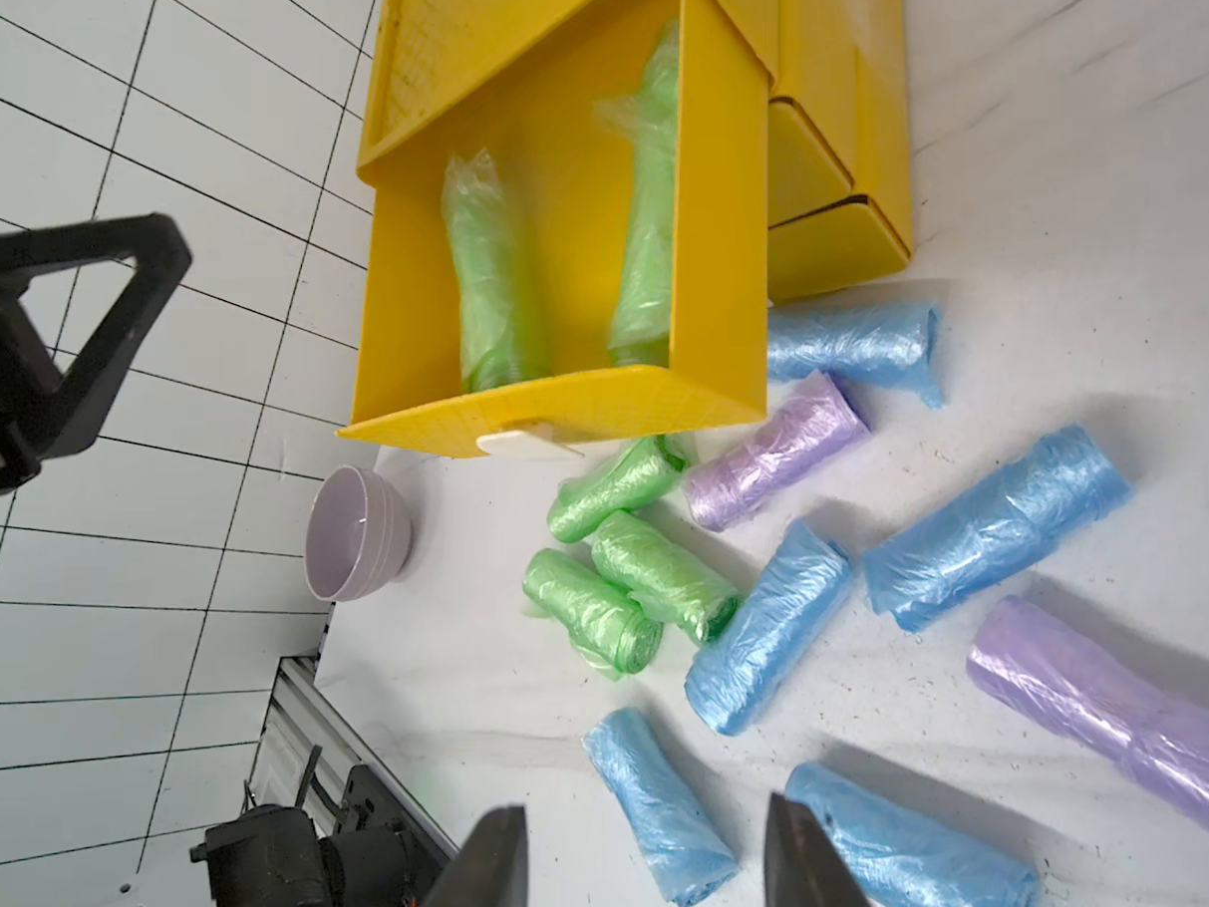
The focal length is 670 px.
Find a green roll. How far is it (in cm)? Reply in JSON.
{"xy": [616, 637], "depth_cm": 41.2}
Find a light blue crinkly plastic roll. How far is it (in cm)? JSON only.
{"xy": [689, 856], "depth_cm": 34.4}
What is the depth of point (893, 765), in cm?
32.1
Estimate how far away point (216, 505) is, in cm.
67.0
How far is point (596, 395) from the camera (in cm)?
21.1
